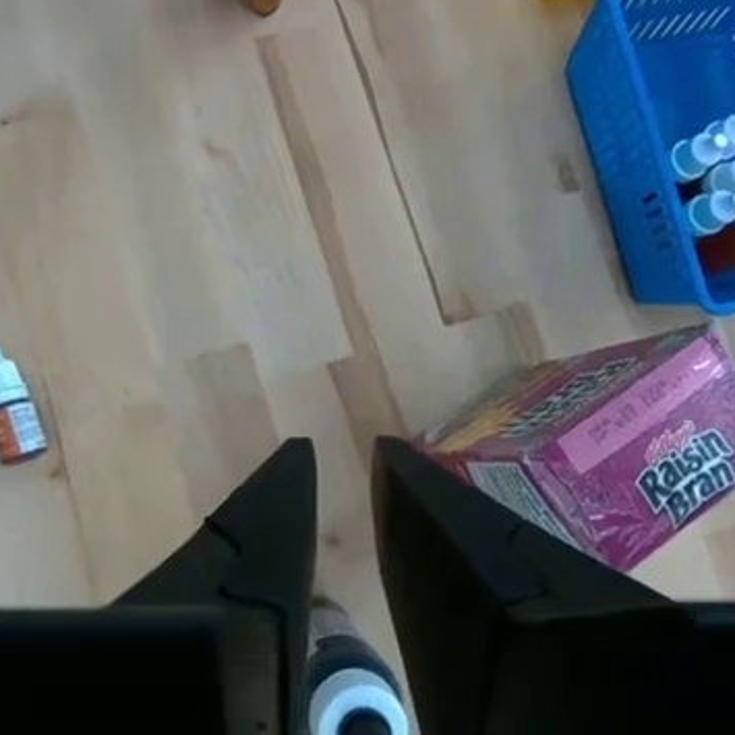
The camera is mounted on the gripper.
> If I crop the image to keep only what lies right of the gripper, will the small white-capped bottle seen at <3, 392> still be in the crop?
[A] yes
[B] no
B
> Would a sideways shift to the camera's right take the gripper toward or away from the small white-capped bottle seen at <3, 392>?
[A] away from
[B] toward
A
